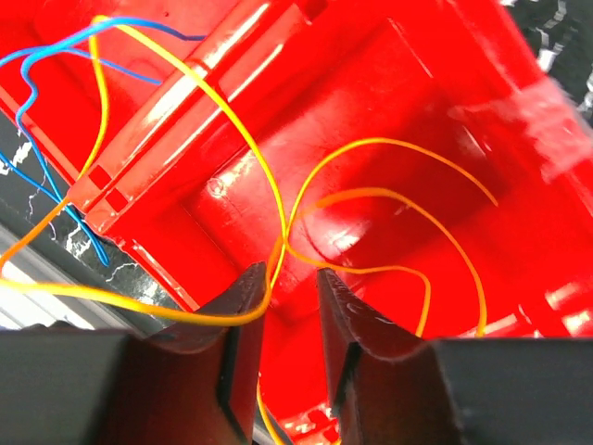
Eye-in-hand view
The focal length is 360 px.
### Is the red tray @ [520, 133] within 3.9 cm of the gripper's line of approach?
no

